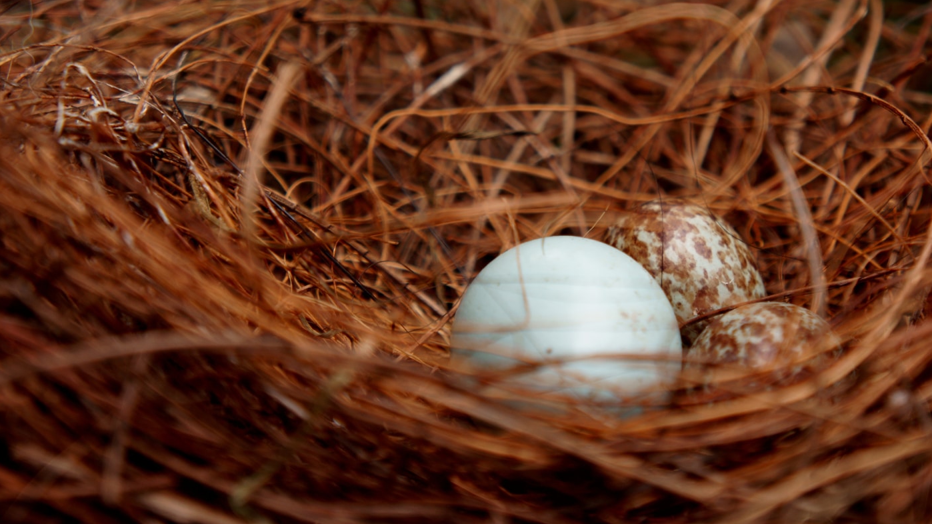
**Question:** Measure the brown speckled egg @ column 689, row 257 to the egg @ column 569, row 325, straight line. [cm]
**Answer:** The distance is about 2.4 cm.

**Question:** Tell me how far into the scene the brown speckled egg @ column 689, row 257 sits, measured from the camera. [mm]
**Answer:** It's about 107 mm away.

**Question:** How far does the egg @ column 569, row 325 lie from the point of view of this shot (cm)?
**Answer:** About 9.0 cm from the camera.

